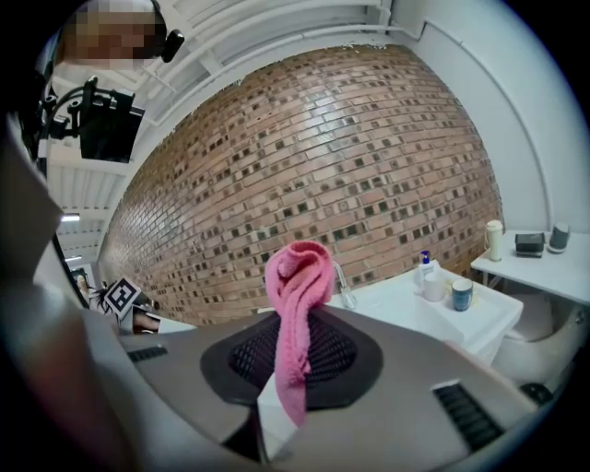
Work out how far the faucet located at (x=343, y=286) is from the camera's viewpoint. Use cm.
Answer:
59.4 cm from the camera.
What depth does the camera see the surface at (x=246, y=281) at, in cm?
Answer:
Close to 76.8 cm.
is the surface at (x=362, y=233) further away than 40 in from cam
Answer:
No.
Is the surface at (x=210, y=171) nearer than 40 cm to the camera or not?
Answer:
No.
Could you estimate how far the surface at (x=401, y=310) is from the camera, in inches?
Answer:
17.7 in or so.
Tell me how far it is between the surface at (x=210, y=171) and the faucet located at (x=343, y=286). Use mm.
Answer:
Around 1002 mm, point to point.
